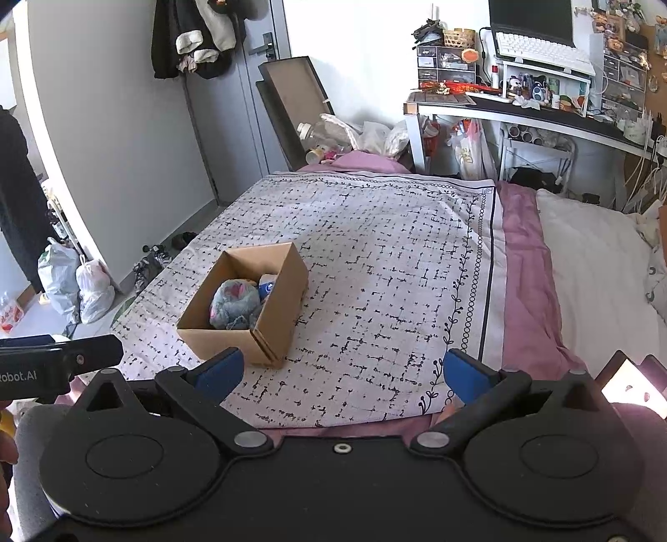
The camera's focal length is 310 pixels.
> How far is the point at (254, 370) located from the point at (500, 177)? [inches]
The distance is about 43.9 inches.
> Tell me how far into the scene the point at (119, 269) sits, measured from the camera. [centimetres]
136.5 centimetres, roughly.
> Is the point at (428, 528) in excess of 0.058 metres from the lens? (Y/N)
N
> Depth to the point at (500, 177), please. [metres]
It's 1.074 metres away.
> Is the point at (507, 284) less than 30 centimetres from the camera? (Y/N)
N
